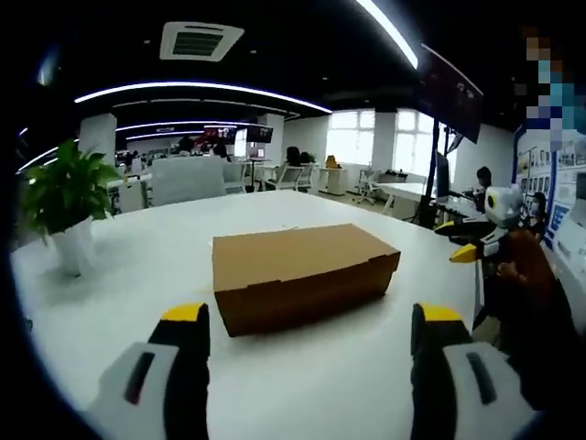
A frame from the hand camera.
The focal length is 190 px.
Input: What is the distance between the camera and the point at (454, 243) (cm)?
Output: That's 60.6 cm.
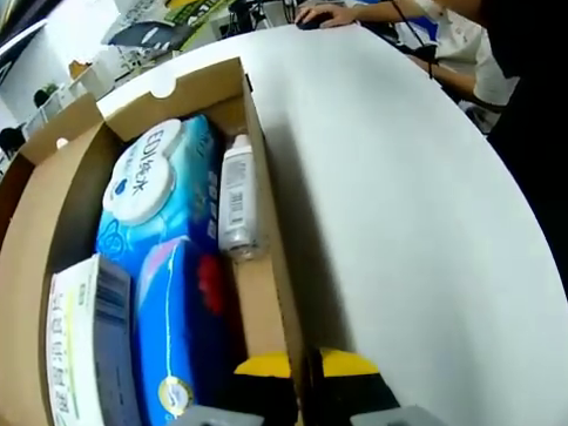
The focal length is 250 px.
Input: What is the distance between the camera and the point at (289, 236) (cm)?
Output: That's 18.6 cm.
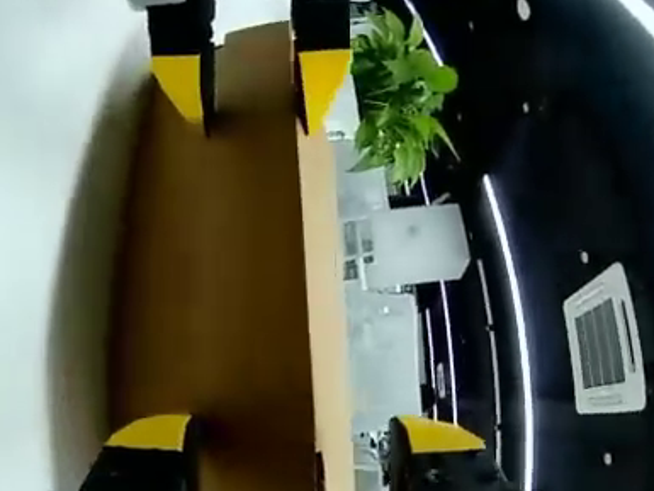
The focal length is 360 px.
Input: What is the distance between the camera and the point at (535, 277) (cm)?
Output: That's 323.1 cm.
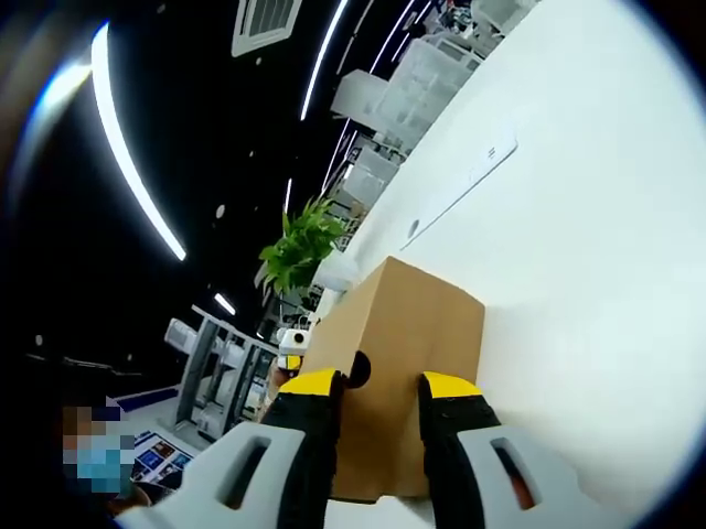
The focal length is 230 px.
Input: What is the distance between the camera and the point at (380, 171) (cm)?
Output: That's 177.7 cm.
